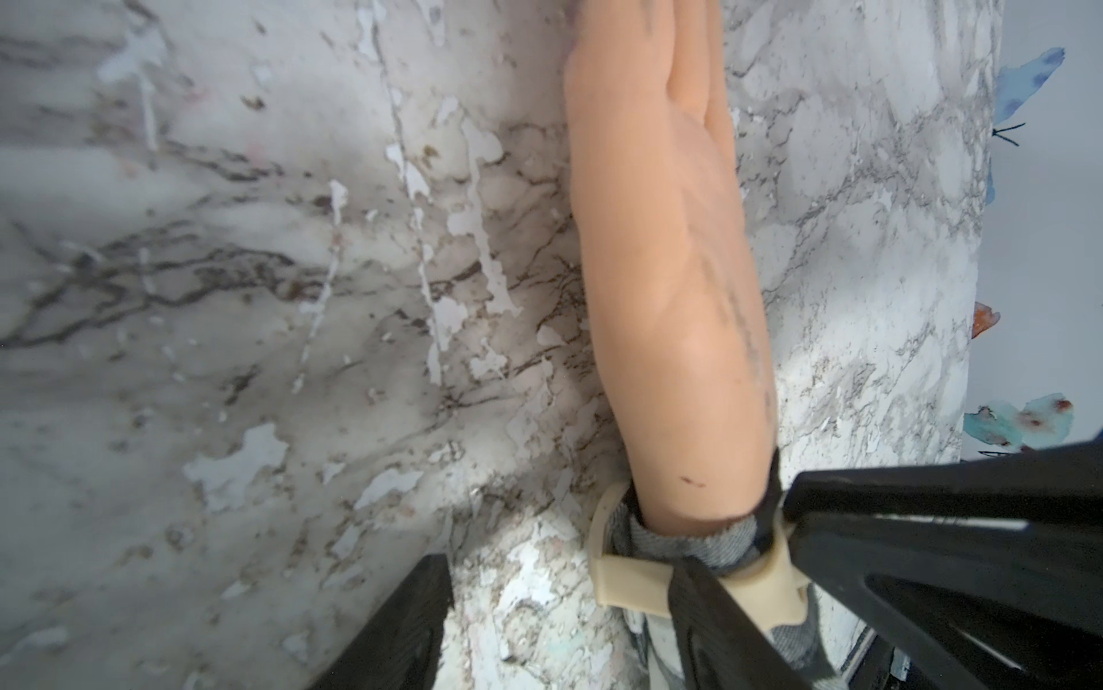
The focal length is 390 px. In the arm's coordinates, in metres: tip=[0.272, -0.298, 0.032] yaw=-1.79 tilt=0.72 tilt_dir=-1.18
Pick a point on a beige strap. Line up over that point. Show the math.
Beige strap: at (633, 579)
Going straight down, the gripper lands at: (515, 533)
Error right in the picture: about 0.022 m
Error up in the picture: about -0.007 m
Picture right, in the arm's axes = (cos(yaw), sin(yaw)) = (cos(-1.79), sin(-1.79)) = (-0.217, -0.976)
Picture up, in the arm's axes = (-sin(yaw), cos(yaw)) = (0.976, -0.217)
Move = error right * picture right + error up * picture up = 0.022 * (-0.217, -0.976) + (-0.007) * (0.976, -0.217) = (-0.012, -0.020) m
New position = tip + move = (0.272, -0.298) + (-0.012, -0.020) = (0.260, -0.318) m
Length of the move = sqrt((-0.012)^2 + (-0.020)^2) = 0.023 m
Lined up before moving (within 0.02 m)? 0.023 >= 0.02, so no
